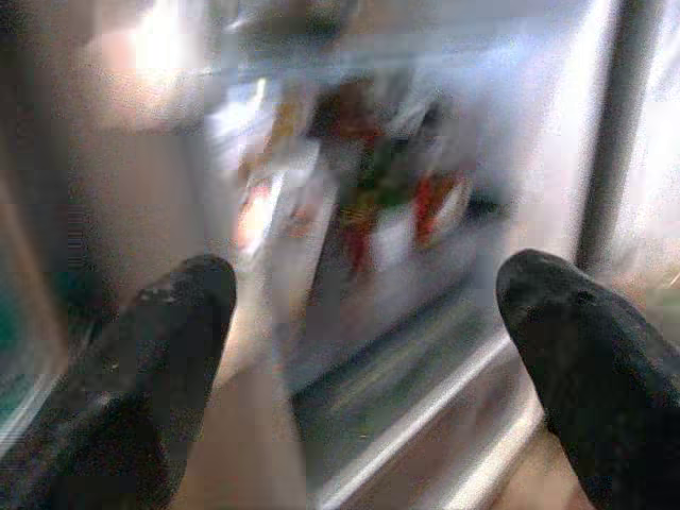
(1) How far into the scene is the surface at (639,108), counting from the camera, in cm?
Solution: approximately 48.8cm
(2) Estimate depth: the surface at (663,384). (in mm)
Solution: approximately 58mm
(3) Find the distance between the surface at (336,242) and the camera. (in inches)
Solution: approximately 19.7in
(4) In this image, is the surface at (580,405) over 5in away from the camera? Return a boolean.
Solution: false
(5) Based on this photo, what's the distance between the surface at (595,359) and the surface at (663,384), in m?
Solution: approximately 0.010m
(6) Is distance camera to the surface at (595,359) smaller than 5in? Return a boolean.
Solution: true
